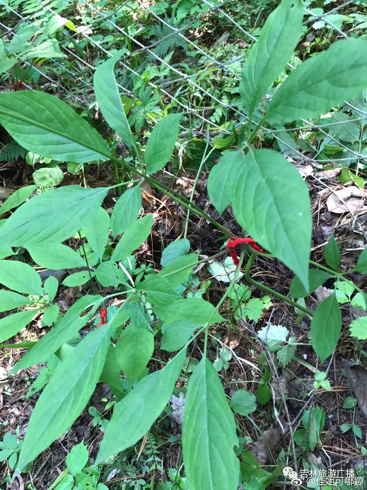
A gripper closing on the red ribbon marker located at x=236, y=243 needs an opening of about 28 mm.
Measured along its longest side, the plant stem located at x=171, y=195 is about 133 mm.
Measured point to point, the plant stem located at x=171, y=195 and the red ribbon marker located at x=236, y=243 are 88 mm apart.
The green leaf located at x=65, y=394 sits 279 mm from the camera.
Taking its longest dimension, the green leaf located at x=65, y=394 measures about 122 mm.
